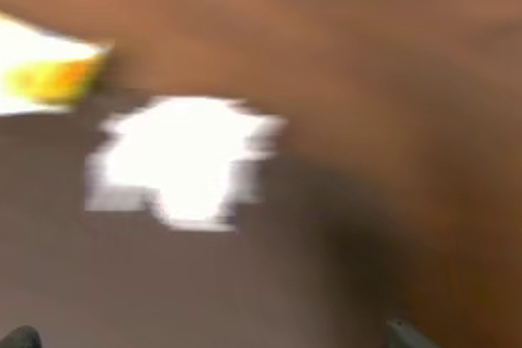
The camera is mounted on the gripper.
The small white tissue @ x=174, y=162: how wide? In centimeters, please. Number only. 8.5
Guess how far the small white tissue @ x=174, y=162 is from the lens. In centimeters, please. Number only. 33.8
